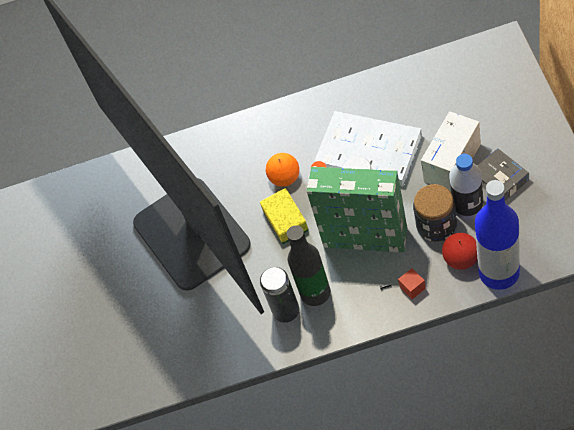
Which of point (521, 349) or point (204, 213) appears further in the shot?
point (521, 349)

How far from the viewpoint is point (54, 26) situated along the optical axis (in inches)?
146.79

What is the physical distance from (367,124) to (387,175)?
1.014ft

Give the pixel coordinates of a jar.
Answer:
(435,213)

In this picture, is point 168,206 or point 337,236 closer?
point 337,236

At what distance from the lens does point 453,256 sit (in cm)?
223.1

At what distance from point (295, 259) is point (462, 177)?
0.35 m

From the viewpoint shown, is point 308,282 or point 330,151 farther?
point 330,151

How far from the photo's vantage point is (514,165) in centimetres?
233.8

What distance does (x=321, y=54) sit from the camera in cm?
348.9

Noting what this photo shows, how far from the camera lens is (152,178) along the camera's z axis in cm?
250.7

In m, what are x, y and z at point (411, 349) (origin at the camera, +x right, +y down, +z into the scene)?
(0.307, 0.332, 2.969)

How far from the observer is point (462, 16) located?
3.47 metres

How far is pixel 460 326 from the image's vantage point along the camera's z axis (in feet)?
9.77

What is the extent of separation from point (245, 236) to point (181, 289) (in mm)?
162

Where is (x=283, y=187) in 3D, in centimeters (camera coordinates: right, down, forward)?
(-0.8, -5.6, 244.0)

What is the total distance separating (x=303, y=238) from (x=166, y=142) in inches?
13.06

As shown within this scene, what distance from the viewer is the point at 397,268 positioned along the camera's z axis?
7.548ft
